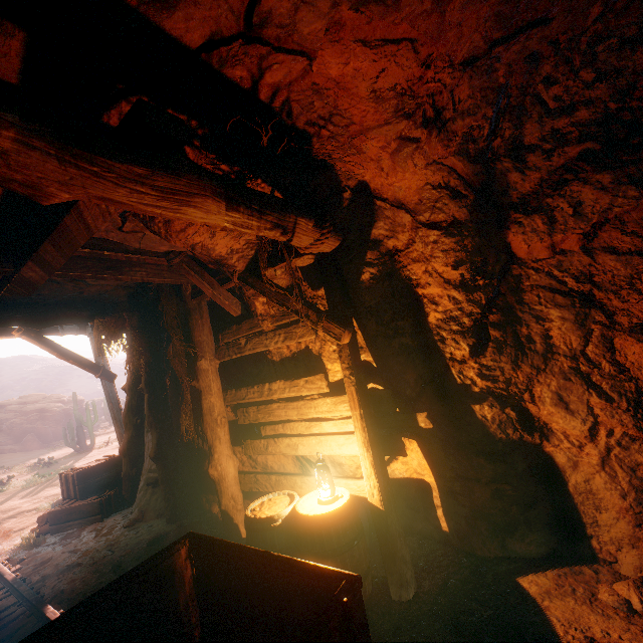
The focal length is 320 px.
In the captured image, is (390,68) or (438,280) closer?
(390,68)

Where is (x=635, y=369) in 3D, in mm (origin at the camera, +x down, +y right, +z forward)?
(401, 2636, 2699)

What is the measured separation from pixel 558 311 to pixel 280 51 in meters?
3.05

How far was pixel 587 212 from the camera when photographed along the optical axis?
273cm

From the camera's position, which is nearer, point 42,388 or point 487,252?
point 487,252

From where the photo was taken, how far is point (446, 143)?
2682 mm

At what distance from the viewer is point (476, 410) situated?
3.34 meters

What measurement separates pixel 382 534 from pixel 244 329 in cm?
315

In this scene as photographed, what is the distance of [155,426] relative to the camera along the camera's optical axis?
6.14 m

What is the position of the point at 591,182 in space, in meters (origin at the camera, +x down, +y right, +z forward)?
(-1.16, 2.26, 2.69)

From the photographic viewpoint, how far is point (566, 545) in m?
3.29

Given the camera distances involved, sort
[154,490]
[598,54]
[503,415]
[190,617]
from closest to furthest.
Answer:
[190,617]
[598,54]
[503,415]
[154,490]

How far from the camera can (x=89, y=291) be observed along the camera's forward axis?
5.16 m

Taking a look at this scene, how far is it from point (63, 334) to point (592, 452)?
9.67m

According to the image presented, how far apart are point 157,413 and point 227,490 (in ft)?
7.57

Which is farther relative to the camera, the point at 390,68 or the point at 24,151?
the point at 390,68

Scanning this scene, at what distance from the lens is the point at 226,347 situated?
16.8ft

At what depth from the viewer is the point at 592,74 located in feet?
8.13

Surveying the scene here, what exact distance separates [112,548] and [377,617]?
484 centimetres

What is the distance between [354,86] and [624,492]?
4.04 metres

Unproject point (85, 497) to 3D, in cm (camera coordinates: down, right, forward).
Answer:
(376, -502, 685)

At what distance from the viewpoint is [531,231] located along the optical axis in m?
2.95

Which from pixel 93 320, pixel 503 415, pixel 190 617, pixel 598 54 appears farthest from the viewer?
pixel 93 320
